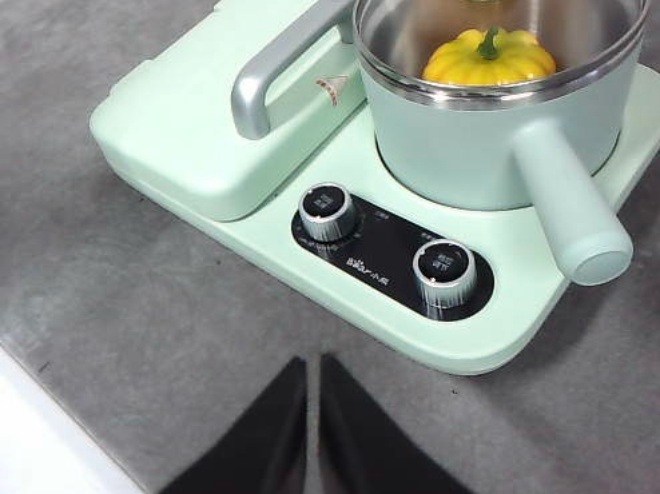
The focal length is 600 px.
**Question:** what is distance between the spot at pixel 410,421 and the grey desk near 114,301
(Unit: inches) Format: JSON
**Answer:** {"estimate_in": 9.4}

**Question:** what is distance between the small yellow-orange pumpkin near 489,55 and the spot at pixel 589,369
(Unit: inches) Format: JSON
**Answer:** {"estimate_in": 7.7}

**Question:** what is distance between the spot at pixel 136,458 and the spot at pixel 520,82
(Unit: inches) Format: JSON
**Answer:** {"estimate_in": 12.2}

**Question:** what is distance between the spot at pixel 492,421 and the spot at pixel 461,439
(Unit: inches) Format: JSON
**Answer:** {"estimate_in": 0.8}

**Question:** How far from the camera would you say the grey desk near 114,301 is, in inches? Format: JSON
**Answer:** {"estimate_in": 17.8}

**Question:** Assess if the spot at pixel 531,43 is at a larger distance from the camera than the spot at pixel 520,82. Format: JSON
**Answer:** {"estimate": true}

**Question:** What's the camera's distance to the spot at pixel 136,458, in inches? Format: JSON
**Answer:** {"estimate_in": 14.7}

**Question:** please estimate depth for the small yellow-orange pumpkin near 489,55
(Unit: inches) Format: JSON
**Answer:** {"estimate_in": 14.5}

